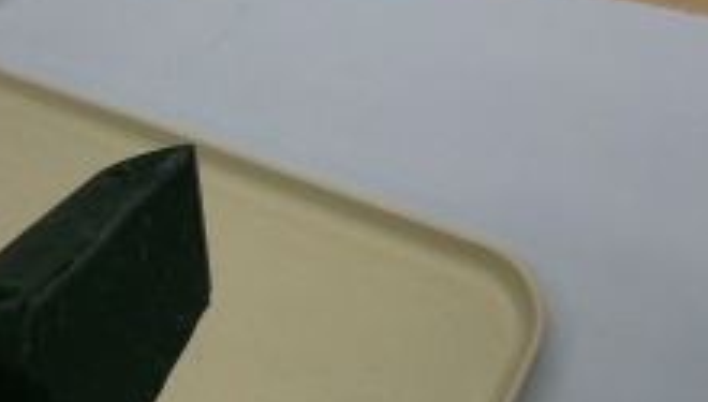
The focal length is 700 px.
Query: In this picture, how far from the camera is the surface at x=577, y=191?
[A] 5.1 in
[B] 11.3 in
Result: [B] 11.3 in
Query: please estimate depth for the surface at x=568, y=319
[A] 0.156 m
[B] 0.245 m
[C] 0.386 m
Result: [B] 0.245 m
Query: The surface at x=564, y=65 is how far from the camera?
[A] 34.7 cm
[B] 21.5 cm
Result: [A] 34.7 cm
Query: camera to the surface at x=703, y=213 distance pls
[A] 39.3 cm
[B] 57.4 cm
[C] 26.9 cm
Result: [C] 26.9 cm
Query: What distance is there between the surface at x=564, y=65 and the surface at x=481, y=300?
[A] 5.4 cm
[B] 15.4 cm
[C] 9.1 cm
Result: [B] 15.4 cm
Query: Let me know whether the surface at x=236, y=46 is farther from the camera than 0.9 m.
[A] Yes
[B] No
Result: [B] No
